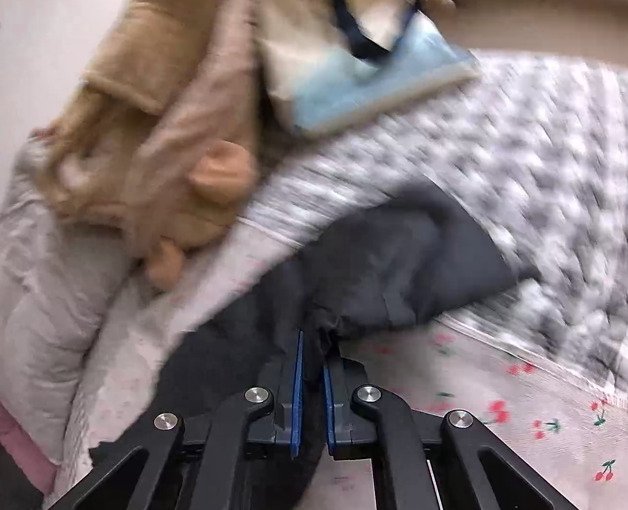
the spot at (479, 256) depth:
14.1cm.
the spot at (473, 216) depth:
16.8cm.
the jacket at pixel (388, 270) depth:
14.3cm.
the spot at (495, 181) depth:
16.9cm.
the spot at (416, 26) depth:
26.2cm.
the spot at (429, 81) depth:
24.0cm.
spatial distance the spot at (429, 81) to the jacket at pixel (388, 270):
21.6cm.
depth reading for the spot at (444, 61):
22.8cm.
